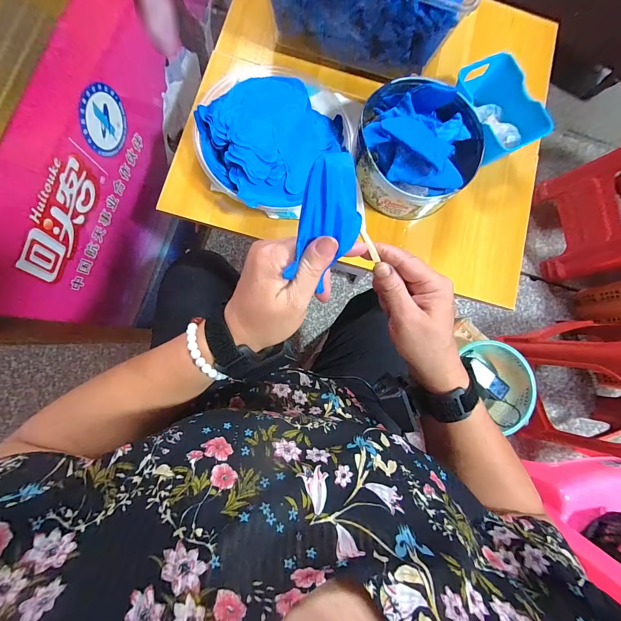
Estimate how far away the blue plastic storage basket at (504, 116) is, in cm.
47.2
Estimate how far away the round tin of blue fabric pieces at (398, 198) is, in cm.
44.2
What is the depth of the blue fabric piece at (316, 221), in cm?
21.7
